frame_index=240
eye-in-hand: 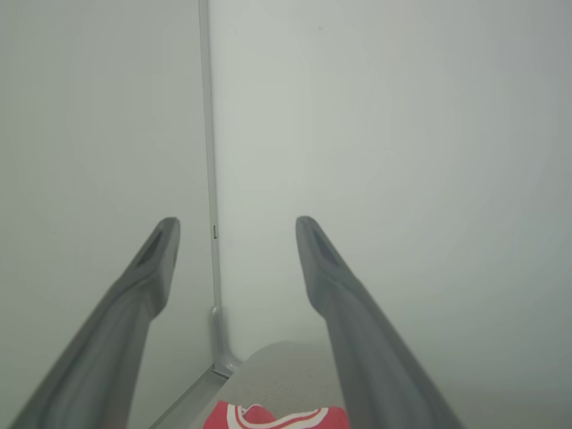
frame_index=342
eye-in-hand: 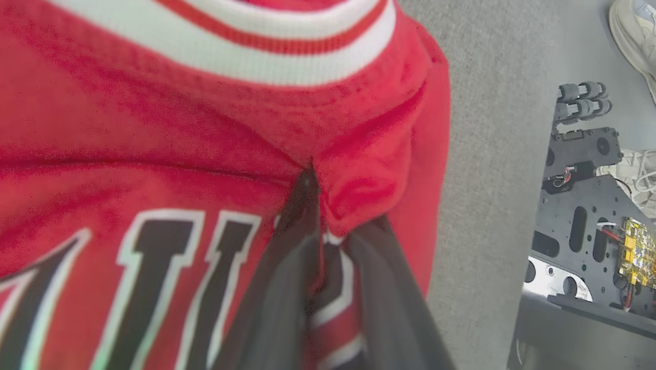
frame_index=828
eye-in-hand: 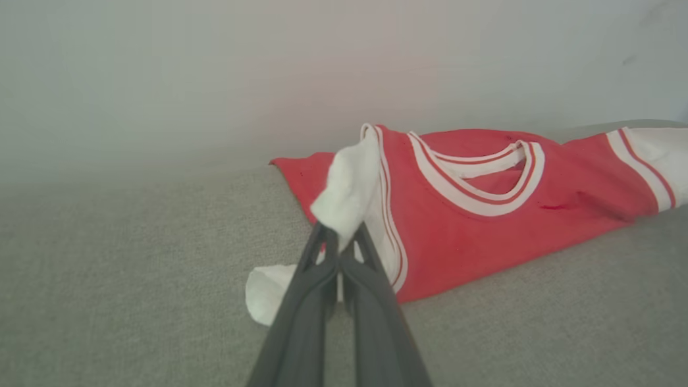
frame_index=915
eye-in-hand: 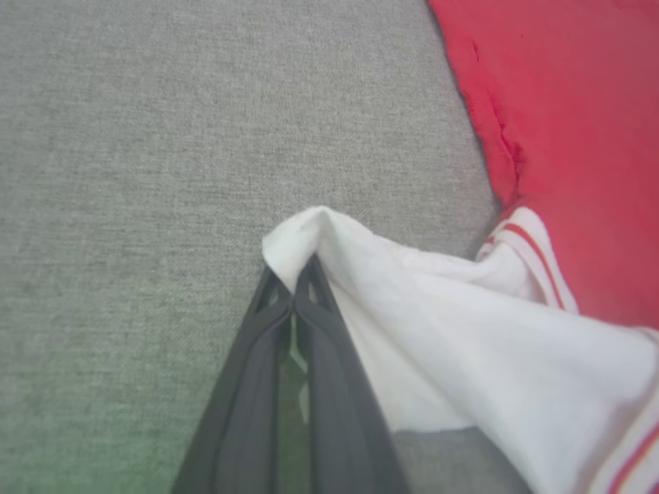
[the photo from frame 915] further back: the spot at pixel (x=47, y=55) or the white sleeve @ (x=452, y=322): the spot at pixel (x=47, y=55)
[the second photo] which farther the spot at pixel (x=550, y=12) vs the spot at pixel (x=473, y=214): the spot at pixel (x=550, y=12)
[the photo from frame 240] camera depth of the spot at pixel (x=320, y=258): 8.4 cm
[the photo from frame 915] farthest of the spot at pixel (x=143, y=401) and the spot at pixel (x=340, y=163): the spot at pixel (x=340, y=163)
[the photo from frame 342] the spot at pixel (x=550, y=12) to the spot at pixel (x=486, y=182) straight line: 11.1 cm
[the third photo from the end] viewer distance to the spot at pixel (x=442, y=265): 14.3 cm
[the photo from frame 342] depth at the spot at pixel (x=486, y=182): 15.3 cm
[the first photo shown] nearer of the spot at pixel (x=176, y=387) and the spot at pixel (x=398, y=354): the spot at pixel (x=398, y=354)
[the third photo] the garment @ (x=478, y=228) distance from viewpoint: 25.2 cm
